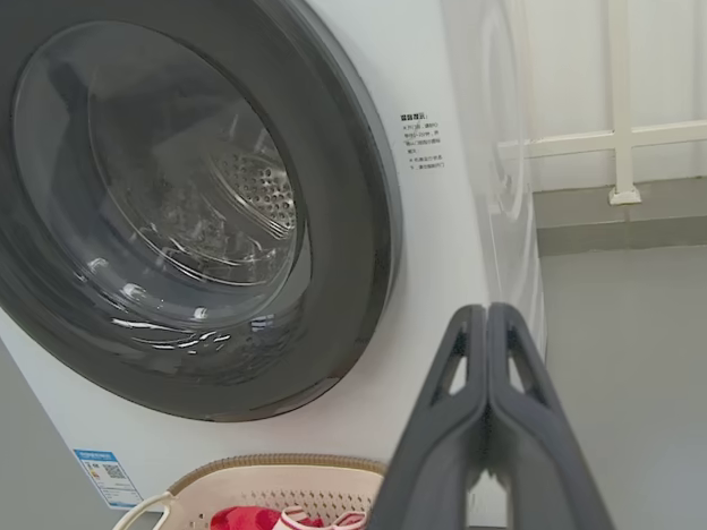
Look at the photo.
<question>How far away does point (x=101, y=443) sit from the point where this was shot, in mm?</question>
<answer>795 millimetres</answer>
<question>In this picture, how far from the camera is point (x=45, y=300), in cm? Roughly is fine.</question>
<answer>66 centimetres</answer>
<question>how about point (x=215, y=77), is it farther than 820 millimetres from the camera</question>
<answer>no</answer>
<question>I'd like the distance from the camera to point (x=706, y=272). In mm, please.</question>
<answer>1045 millimetres</answer>
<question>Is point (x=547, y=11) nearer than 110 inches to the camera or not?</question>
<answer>yes</answer>
